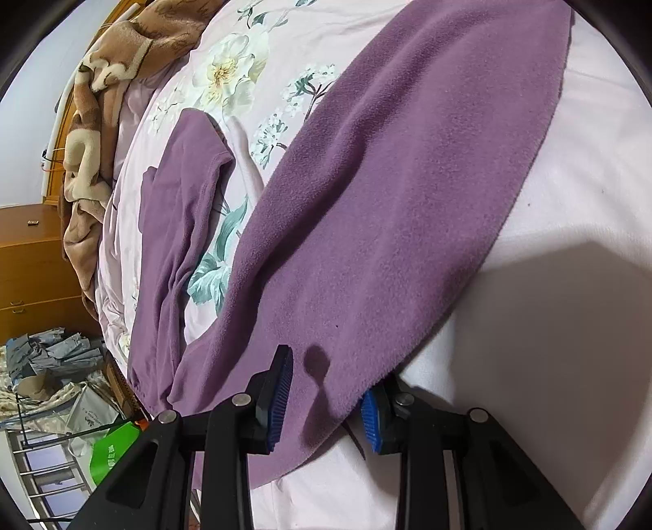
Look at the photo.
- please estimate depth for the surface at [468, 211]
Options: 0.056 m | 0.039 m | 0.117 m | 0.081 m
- 0.081 m
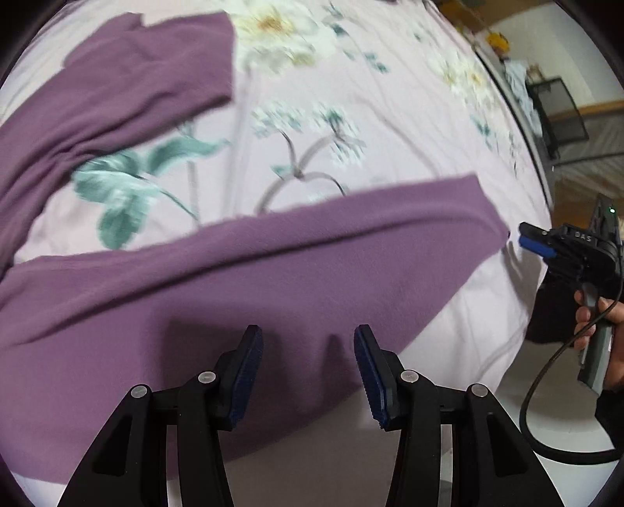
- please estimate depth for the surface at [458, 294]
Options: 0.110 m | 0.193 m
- 0.193 m
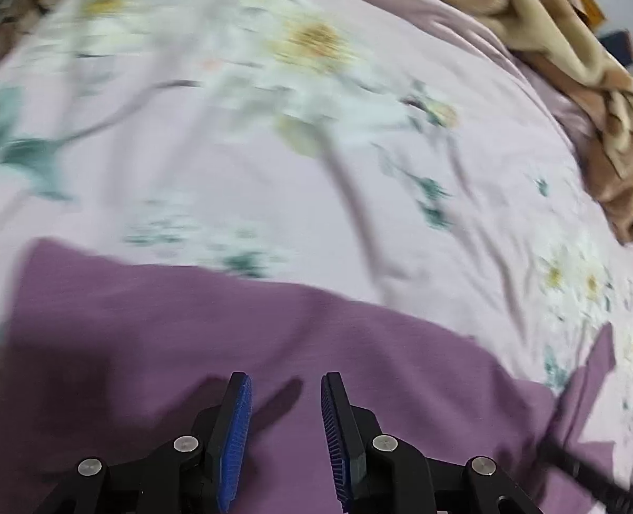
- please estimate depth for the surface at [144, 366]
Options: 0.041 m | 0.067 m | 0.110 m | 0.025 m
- 0.110 m
